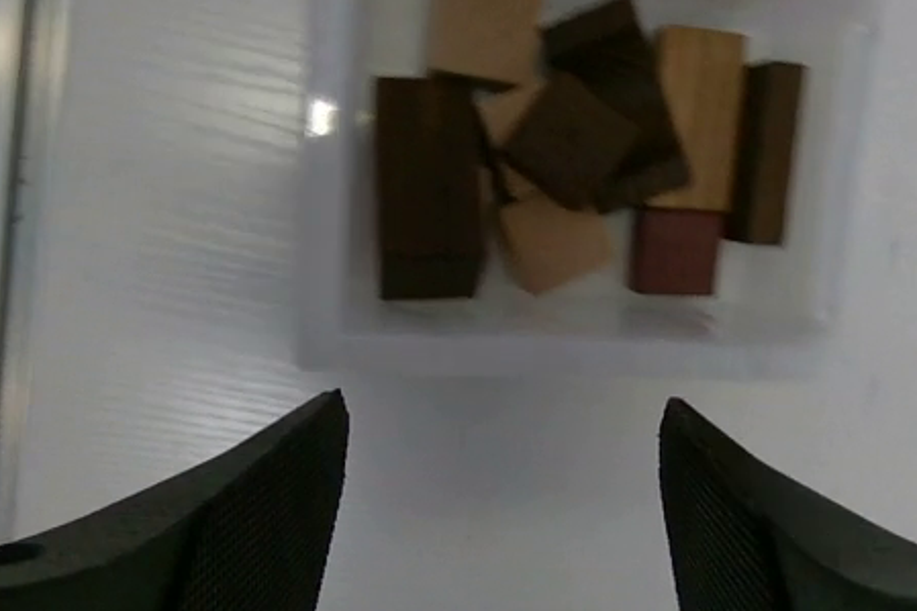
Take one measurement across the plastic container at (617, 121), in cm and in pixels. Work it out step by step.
Actual size ≈ 19.9 cm
Edges: (307, 105), (860, 134)
Apparent size = sqrt((860 - 307)^2 + (134 - 105)^2) = 554 px
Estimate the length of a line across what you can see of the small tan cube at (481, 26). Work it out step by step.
Actual size ≈ 3.1 cm
Edges: (432, 19), (537, 34)
Apparent size = sqrt((537 - 432)^2 + (34 - 19)^2) = 106 px
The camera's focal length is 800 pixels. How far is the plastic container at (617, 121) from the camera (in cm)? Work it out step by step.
Depth = focal length * actual size / apparent size = 800 * 19.9 / 554 = 28.7 cm
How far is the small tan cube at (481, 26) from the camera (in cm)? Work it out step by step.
Depth = focal length * actual size / apparent size = 800 * 3.1 / 106 = 23.4 cm
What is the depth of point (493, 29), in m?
0.24
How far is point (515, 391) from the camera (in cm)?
28.8
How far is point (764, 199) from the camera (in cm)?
26.3
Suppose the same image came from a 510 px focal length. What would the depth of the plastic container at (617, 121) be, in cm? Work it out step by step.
Depth = focal length * actual size / apparent size = 510 * 19.9 / 554 = 18.3 cm
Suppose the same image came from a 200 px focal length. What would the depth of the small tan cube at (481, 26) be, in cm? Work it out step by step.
Depth = focal length * actual size / apparent size = 200 * 3.1 / 106 = 5.8 cm
